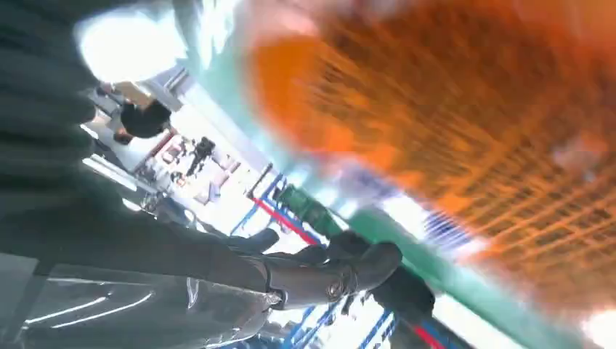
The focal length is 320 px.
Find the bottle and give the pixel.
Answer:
(465, 123)

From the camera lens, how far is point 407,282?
29.02 inches
